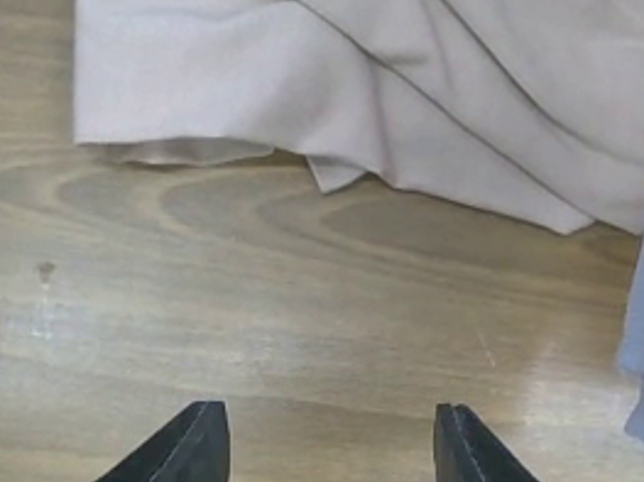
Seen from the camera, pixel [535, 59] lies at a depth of 33.3 cm.
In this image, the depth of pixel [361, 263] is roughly 34.0 cm.
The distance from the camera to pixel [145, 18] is 32.1 cm.
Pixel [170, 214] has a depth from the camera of 33.9 cm.
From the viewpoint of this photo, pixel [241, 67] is 31.6 cm away.
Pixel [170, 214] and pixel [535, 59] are 13.7 cm apart.
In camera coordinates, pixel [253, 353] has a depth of 33.3 cm.
